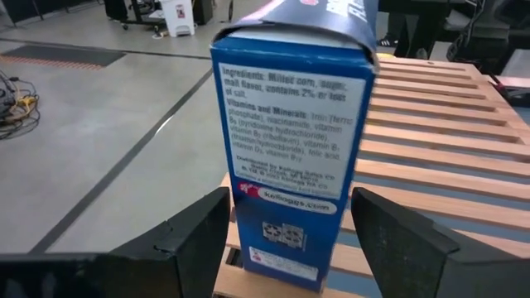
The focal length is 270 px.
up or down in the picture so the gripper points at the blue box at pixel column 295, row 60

up

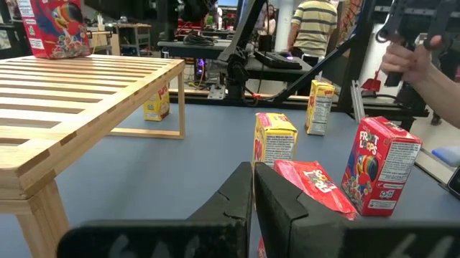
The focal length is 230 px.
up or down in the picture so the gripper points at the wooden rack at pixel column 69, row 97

up

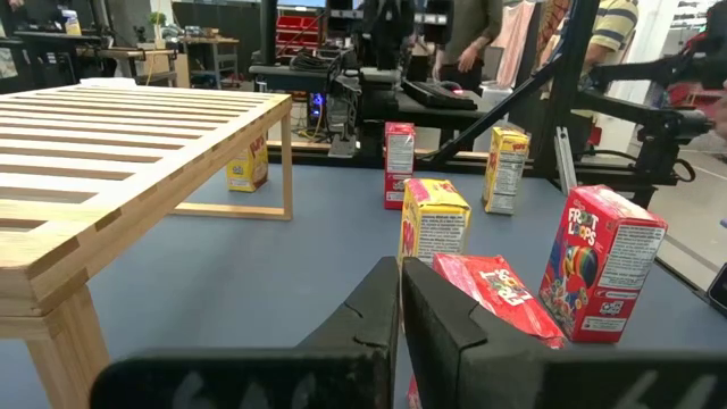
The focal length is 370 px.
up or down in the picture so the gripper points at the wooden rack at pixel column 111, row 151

up

